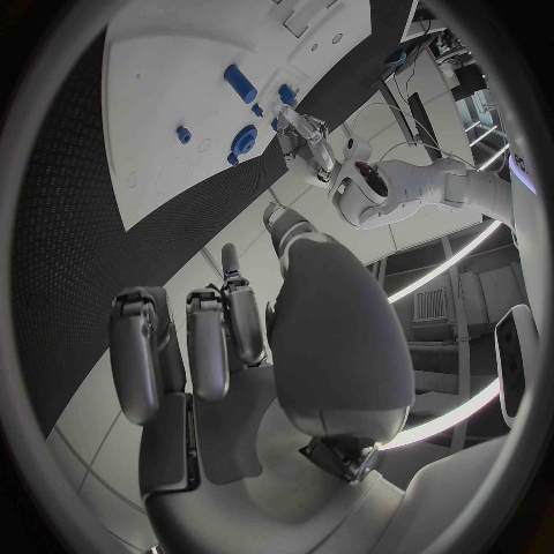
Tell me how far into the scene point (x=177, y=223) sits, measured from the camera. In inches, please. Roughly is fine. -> ~14 in
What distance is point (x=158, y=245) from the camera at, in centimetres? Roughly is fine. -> ~35 cm
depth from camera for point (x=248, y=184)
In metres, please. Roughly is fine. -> ~0.61 m
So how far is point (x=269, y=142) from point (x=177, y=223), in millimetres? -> ~317 mm
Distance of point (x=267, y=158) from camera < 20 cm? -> no
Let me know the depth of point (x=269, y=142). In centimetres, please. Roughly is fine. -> ~39 cm
